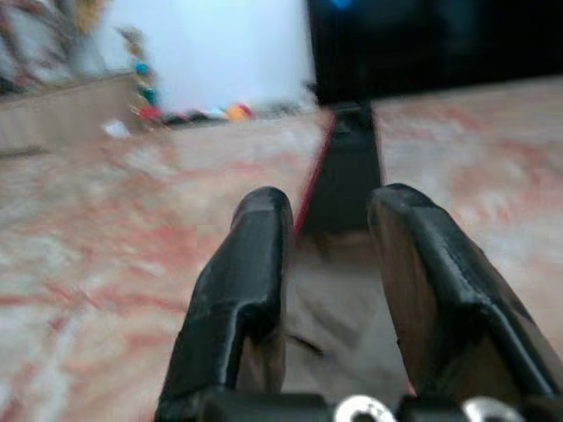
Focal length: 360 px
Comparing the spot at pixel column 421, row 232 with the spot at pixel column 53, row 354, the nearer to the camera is the spot at pixel column 421, row 232.
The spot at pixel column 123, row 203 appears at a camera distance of five hundred forty-six millimetres.
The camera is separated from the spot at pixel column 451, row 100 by eight hundred thirty-nine millimetres.
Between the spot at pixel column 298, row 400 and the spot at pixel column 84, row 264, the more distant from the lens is the spot at pixel column 84, row 264.
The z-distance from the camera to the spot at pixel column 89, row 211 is five hundred thirty-nine millimetres.
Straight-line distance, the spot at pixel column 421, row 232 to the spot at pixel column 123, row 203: five hundred fifty millimetres.
